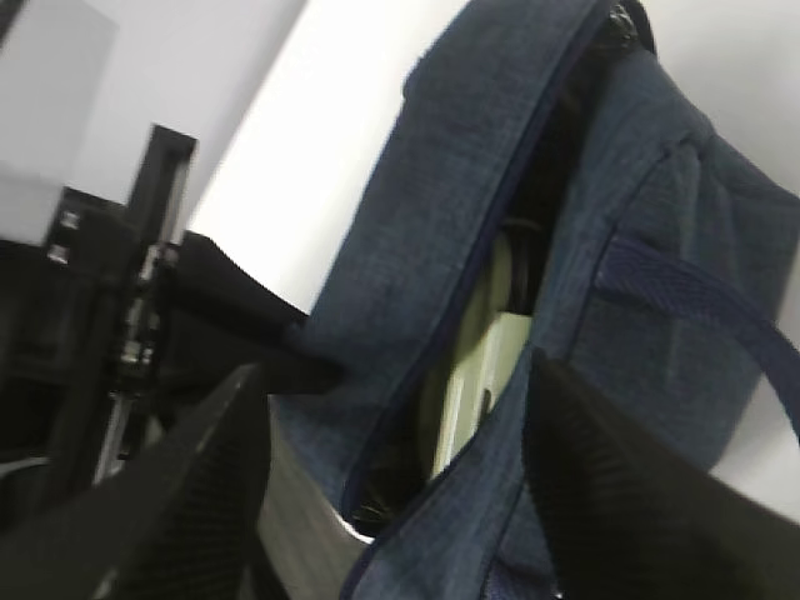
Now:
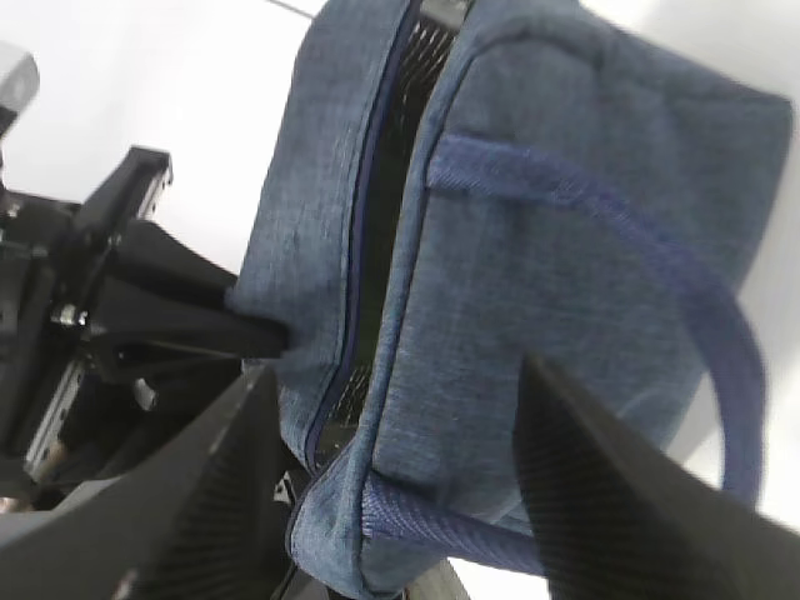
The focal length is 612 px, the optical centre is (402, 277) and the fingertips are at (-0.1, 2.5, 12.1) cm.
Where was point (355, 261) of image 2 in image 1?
[448, 321]
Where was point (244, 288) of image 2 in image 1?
[317, 329]
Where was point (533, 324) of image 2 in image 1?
[657, 427]
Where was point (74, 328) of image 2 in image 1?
[136, 367]
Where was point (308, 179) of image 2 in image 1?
[415, 231]
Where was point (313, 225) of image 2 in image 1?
[413, 280]
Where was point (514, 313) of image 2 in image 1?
[649, 418]
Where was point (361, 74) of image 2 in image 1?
[492, 130]
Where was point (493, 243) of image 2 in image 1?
[646, 353]
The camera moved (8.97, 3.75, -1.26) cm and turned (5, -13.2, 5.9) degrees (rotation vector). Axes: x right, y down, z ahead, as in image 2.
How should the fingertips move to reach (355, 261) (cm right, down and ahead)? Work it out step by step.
Match in image 1: (448, 321)
Lens distortion: small
Corrected for the turn = (448, 321) rotated by (-5, 13.2, -5.9) degrees = (604, 366)
Shift in x = 604 − 355 = 249 px
Pixels from centre = 604 − 402 = 202 px
Depth = (focal length × move right − pixels from centre × move ahead) / shift = (612 × 8.97 − 202 × (-1.26)) / 249 = (5489.64 − (-254.52)) / 249 = 5744.16 / 249 = 23.1 cm
Right of the camera = (x − centre x) × depth / focal length = (355 − 402) × 23.1 / 612 = -1.8 cm
Down from the camera = (y − centre y) × depth / focal length = (261 − 277) × 23.1 / 612 = -0.6 cm
From the fingertips = (right, down, depth) − fingertips = (-1.8, -0.6, 23.1) − (-0.1, 2.5, 12.1) = (-1.7, -3.1, 11.0) cm
If I closed now, would that point be between the fingertips? no
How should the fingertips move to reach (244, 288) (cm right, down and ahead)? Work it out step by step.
Match in image 1: (317, 329)
Lens distortion: small
Corrected for the turn = (317, 329) rotated by (-5, 13.2, -5.9) degrees = (467, 384)
Shift in x = 467 − 244 = 223 px
Pixels from centre = 467 − 402 = 65 px
Depth = (focal length × move right − pixels from centre × move ahead) / shift = (612 × 8.97 − 65 × (-1.26)) / 223 = (5489.64 − (-81.9)) / 223 = 5571.54 / 223 = 25.0 cm
Right of the camera = (x − centre x) × depth / focal length = (244 − 402) × 25.0 / 612 = -6.5 cm
Down from the camera = (y − centre y) × depth / focal length = (288 − 277) × 25.0 / 612 = 0.4 cm
From the fingertips = (right, down, depth) − fingertips = (-6.5, 0.4, 25.0) − (-0.1, 2.5, 12.1) = (-6.4, -2.1, 12.9) cm
If I closed now, would that point be between the fingertips? no
